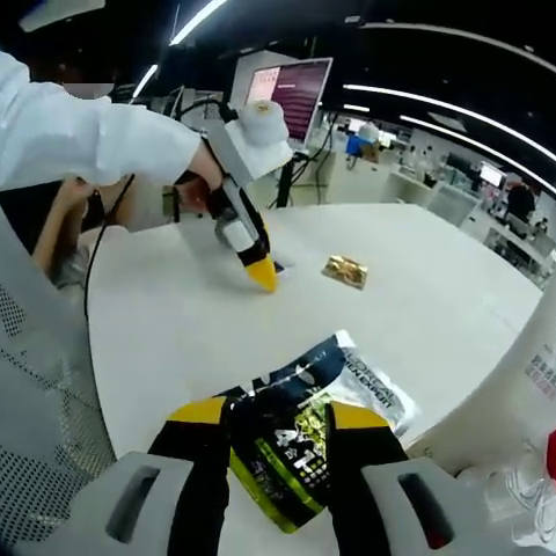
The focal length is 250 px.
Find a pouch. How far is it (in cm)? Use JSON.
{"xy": [302, 434], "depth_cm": 15.8}
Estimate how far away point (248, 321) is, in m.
0.247
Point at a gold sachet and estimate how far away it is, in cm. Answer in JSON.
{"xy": [343, 271], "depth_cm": 35.2}
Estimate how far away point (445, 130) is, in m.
3.351
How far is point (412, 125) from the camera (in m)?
3.720
